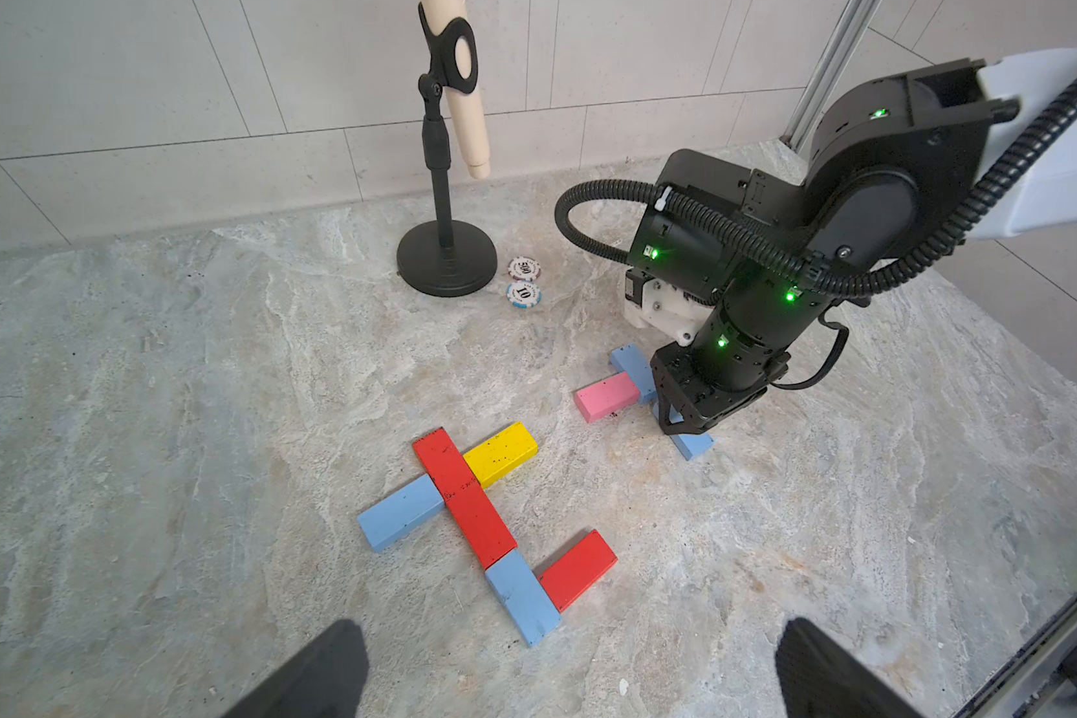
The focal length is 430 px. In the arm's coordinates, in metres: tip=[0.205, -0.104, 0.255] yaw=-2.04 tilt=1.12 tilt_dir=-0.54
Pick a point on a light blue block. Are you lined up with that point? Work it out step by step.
Light blue block: at (524, 598)
Where the gripper would land, going straight down: (521, 699)
Error right in the image ≈ -0.003 m
Error up in the image ≈ 0.057 m
Image right, in the arm's axes = (cos(yaw), sin(yaw)) = (cos(-2.04), sin(-2.04)) = (-0.452, -0.892)
Image up, in the arm's axes = (-sin(yaw), cos(yaw)) = (0.892, -0.452)
Move = error right * image right + error up * image up = -0.003 * (-0.452, -0.892) + 0.057 * (0.892, -0.452) = (0.052, -0.023) m
Target = tip + move = (0.205, -0.104) + (0.052, -0.023) = (0.257, -0.127) m
Length of the move = sqrt(0.052^2 + (-0.023)^2) = 0.057 m
Lined up (within 0.02 m)? 0.057 >= 0.02, so no
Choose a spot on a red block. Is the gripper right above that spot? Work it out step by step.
Red block: at (585, 563)
Where the gripper would land, going straight down: (521, 699)
Error right in the image ≈ 0.043 m
Error up in the image ≈ 0.081 m
Image right, in the arm's axes = (cos(yaw), sin(yaw)) = (cos(-2.04), sin(-2.04)) = (-0.452, -0.892)
Image up, in the arm's axes = (-sin(yaw), cos(yaw)) = (0.892, -0.452)
Move = error right * image right + error up * image up = 0.043 * (-0.452, -0.892) + 0.081 * (0.892, -0.452) = (0.053, -0.075) m
Target = tip + move = (0.205, -0.104) + (0.053, -0.075) = (0.258, -0.179) m
Length of the move = sqrt(0.053^2 + (-0.075)^2) = 0.092 m
Lined up (within 0.02 m)? 0.092 >= 0.02, so no
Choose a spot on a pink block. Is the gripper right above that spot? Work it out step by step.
Pink block: at (601, 398)
Where the gripper would land, going straight down: (521, 699)
Error right in the image ≈ 0.061 m
Error up in the image ≈ 0.226 m
Image right, in the arm's axes = (cos(yaw), sin(yaw)) = (cos(-2.04), sin(-2.04)) = (-0.452, -0.892)
Image up, in the arm's axes = (-sin(yaw), cos(yaw)) = (0.892, -0.452)
Move = error right * image right + error up * image up = 0.061 * (-0.452, -0.892) + 0.226 * (0.892, -0.452) = (0.174, -0.157) m
Target = tip + move = (0.205, -0.104) + (0.174, -0.157) = (0.379, -0.261) m
Length of the move = sqrt(0.174^2 + (-0.157)^2) = 0.234 m
Lined up (within 0.02 m)? 0.234 >= 0.02, so no
